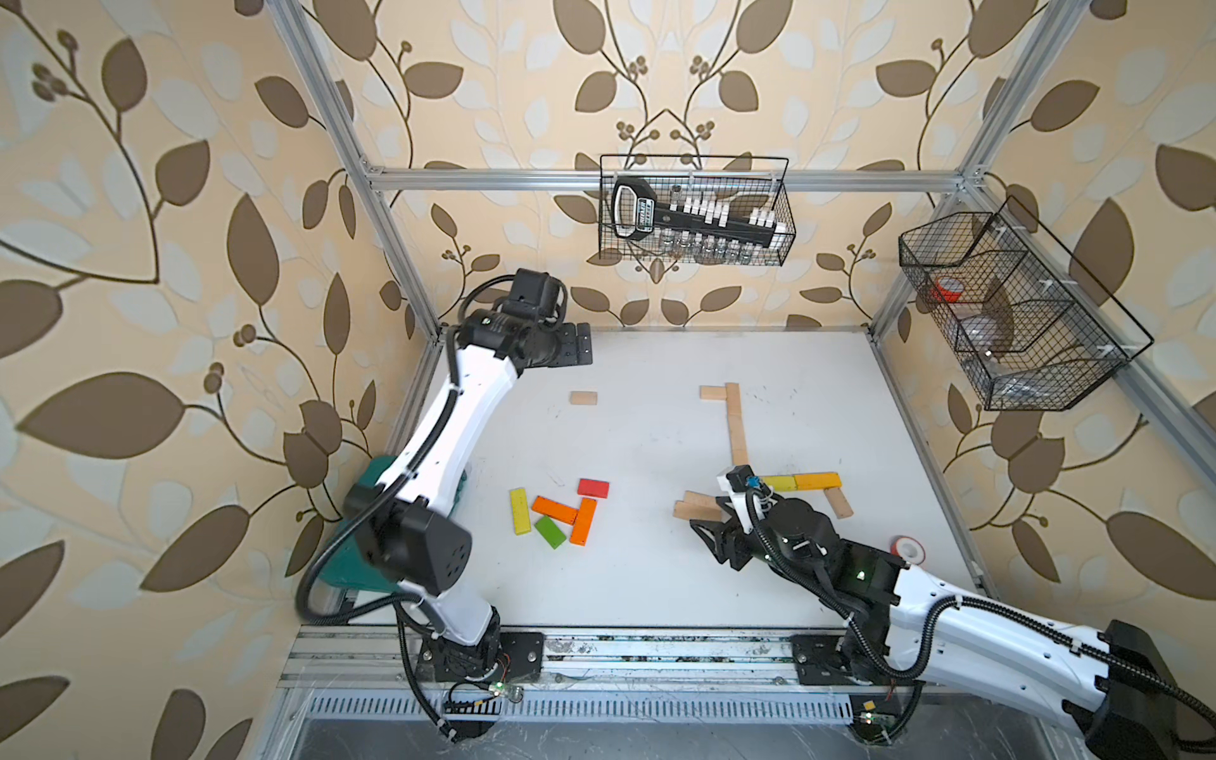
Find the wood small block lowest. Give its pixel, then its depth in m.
(836, 498), 0.925 m
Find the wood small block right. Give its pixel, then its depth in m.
(708, 393), 1.089 m
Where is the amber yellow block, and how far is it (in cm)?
(809, 481), 93.7 cm
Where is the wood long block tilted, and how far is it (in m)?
(734, 406), 1.072 m
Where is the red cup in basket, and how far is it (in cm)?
(948, 289), 82.2 cm
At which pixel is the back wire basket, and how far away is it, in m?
(768, 192), 0.934 m
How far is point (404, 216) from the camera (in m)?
1.013
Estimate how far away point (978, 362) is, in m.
0.663
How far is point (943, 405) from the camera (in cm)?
102.1
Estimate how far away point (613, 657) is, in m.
0.764
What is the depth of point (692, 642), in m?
0.778
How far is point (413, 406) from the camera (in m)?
1.136
